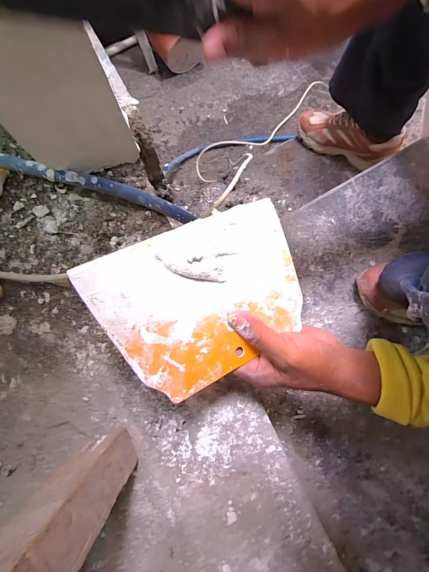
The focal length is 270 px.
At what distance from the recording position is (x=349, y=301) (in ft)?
1.57

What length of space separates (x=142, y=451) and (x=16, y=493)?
148mm

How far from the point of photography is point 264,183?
0.78 m

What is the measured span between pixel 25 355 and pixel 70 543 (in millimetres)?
226

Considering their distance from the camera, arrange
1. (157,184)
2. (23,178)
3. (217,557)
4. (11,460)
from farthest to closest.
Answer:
1. (157,184)
2. (23,178)
3. (11,460)
4. (217,557)

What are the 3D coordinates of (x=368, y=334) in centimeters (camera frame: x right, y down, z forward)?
(26.9, 8.4, 46.2)

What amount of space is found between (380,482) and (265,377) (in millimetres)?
330

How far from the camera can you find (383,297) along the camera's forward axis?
1.383 feet

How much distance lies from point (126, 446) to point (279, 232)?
0.28m

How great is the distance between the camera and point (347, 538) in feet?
1.28

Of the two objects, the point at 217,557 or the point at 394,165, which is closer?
the point at 217,557

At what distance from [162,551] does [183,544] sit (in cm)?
2.4

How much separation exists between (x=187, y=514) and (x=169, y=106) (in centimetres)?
132.8

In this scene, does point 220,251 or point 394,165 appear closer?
point 220,251

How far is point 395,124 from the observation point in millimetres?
635

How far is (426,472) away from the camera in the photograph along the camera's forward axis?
1.331 ft

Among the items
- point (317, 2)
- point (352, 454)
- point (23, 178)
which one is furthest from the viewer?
point (352, 454)

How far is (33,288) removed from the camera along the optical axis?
13.86 inches

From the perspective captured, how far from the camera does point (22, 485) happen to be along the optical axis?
0.969 ft

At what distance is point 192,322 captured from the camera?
0.25 meters

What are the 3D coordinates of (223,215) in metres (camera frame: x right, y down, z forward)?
(0.010, -0.074, 0.279)

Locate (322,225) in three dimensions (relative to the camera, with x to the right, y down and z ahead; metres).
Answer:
(0.211, -0.118, 0.518)

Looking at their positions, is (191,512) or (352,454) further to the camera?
(352,454)
